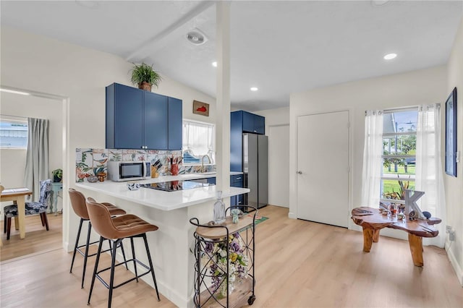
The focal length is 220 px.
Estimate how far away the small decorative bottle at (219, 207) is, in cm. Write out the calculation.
Endpoints: (219, 190), (219, 223)
True size ≈ 26.8 cm
Size in pixels = 223 - 190 = 33 px
Distance = focal length · true size / size in pixels = 220 · 26.8 / 33 = 178.7 cm
